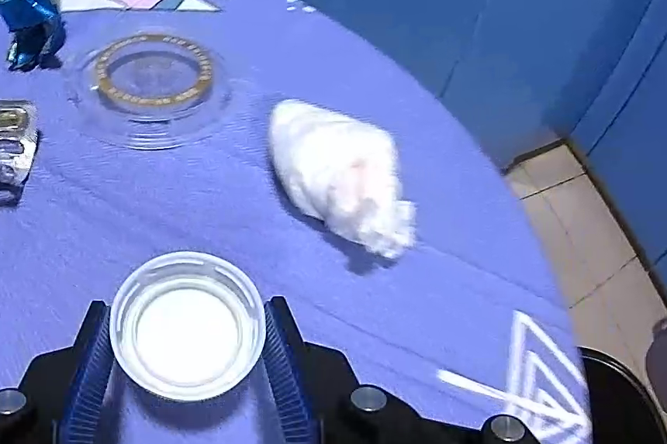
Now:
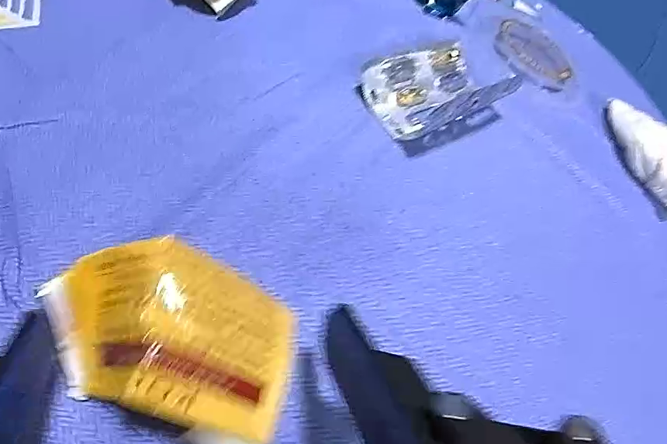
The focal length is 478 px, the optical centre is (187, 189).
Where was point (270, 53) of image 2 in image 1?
out of view
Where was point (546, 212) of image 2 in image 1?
[67, 325]
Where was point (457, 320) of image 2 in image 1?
out of view
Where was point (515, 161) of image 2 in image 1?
[40, 257]
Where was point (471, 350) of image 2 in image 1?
out of view
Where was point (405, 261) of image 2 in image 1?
out of view
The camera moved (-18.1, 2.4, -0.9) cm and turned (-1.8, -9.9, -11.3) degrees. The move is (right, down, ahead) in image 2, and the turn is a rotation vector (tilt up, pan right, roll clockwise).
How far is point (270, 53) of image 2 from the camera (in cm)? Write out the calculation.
In image 1: out of view, so can't triangulate
Depth ≈ 21.7 cm
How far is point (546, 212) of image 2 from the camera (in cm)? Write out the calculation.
In image 1: (67, 325)
Lens distortion: too large to triangulate
Depth ≈ 16.8 cm
